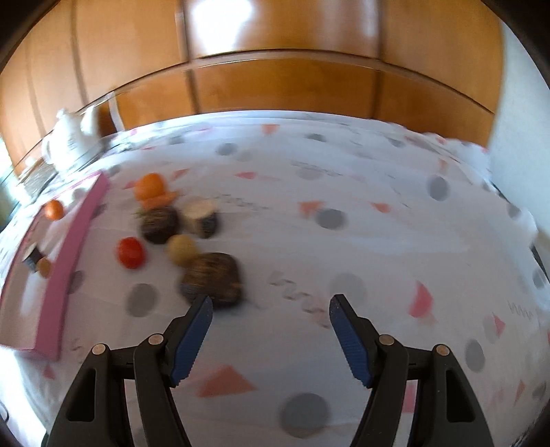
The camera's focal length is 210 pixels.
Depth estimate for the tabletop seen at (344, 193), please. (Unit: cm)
23.0 centimeters
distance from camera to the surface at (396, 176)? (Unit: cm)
22.6 centimeters
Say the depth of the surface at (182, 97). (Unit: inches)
14.6 inches
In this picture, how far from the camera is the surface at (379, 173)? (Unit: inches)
9.4 inches
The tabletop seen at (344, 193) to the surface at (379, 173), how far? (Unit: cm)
6.5 centimeters
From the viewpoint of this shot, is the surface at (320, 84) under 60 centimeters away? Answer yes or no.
yes
